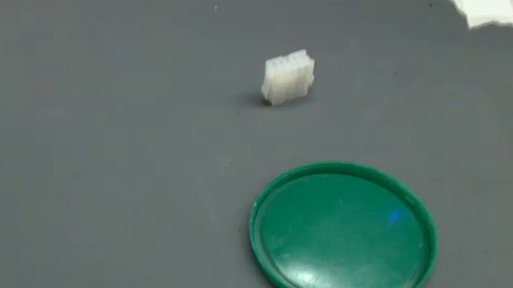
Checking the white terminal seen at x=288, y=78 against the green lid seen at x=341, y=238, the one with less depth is the green lid.
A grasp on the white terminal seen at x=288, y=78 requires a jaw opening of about 30 millimeters.
